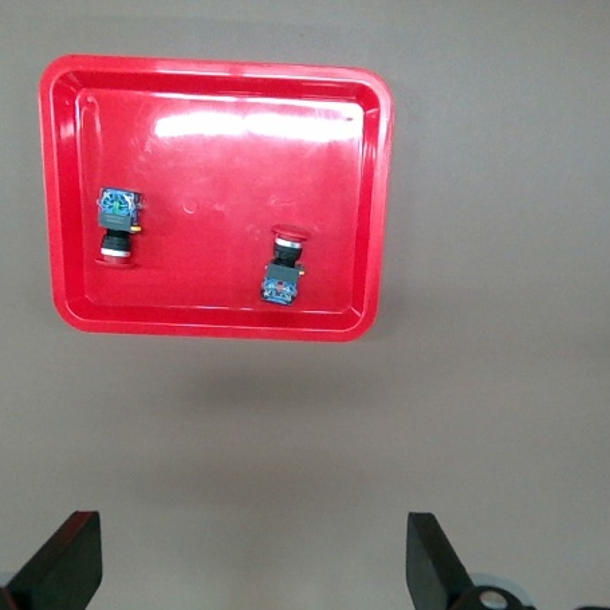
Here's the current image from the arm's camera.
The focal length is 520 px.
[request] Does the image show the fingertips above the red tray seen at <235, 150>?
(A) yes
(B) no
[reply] (B)
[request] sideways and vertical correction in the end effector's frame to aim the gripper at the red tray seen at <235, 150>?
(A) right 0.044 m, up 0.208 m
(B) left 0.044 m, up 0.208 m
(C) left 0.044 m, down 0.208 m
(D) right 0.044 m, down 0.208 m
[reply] (B)
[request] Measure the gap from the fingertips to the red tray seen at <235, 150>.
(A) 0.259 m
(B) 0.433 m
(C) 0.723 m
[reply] (B)
